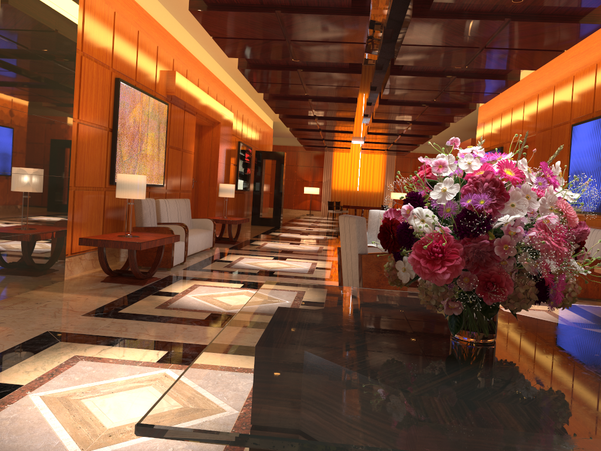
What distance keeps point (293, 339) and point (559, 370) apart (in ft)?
2.41

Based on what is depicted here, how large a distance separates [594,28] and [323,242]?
7.86 metres

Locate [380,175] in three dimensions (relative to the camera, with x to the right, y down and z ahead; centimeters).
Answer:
(433, -157, 2832)

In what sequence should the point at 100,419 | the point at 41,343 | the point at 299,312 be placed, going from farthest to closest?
the point at 41,343 > the point at 100,419 > the point at 299,312

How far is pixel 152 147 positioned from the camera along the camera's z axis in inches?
332

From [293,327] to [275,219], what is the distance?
15621mm

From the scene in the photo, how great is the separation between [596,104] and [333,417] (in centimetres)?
841

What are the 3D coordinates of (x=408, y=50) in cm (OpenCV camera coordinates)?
(152, -218, 733)

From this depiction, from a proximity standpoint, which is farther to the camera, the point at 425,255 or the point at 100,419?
the point at 100,419

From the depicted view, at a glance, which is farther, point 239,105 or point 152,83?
point 239,105

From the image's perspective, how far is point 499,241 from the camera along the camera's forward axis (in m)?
1.42

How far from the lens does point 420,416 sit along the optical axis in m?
1.05

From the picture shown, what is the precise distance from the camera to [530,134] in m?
10.7

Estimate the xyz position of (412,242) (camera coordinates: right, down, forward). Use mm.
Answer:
(336, 115, 1564)

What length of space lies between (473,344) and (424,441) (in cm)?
74

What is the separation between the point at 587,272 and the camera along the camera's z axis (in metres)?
1.52

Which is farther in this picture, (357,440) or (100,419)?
(100,419)

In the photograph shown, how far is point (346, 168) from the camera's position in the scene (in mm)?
28522

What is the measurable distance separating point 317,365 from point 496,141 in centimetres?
1282

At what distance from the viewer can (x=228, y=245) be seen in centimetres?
1083

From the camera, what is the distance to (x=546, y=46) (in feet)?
22.2

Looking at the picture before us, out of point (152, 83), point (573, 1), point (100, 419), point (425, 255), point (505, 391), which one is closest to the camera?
point (505, 391)

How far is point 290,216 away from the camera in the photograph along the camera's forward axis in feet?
81.9
